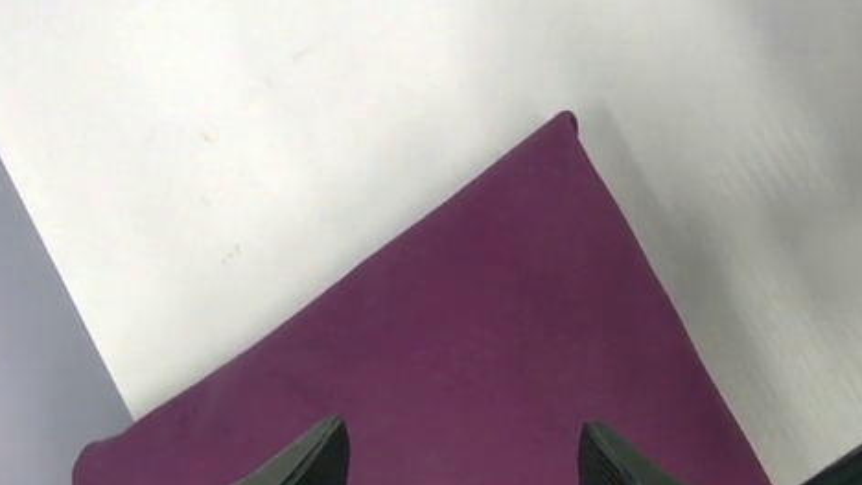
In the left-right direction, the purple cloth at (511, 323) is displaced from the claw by 18 millimetres to the right.
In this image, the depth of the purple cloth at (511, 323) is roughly 281 millimetres.
